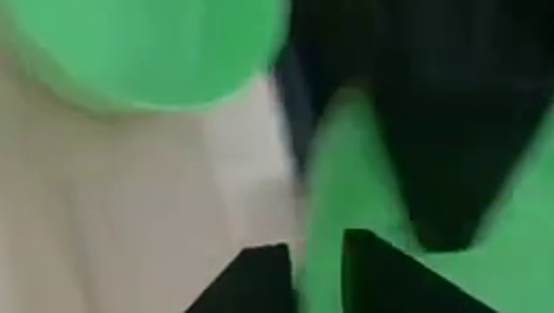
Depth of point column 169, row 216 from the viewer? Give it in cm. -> 30.5
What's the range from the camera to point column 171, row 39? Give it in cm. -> 30.5
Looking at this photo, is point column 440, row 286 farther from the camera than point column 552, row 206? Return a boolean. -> false
